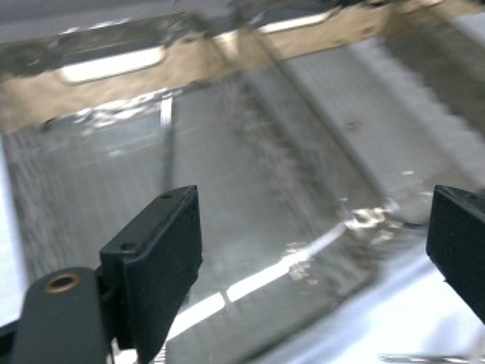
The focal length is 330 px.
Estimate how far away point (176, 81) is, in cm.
32.3
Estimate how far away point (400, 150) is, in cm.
32.0
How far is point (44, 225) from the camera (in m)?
0.188
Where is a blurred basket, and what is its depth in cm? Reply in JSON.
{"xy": [105, 69], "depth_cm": 28.0}
